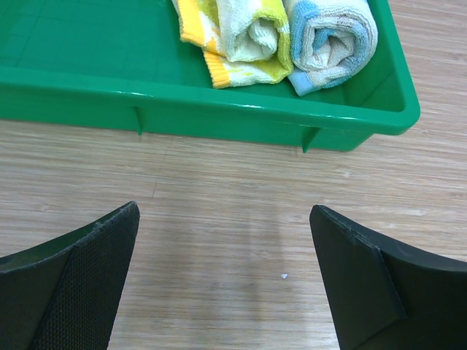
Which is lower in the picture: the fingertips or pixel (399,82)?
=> The fingertips
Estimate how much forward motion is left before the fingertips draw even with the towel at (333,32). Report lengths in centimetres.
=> 13.2 centimetres
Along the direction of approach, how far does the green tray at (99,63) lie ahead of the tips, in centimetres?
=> 14.4 centimetres
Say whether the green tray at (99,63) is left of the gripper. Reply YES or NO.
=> YES
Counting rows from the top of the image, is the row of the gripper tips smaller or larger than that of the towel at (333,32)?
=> Larger
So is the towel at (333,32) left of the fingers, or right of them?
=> Right
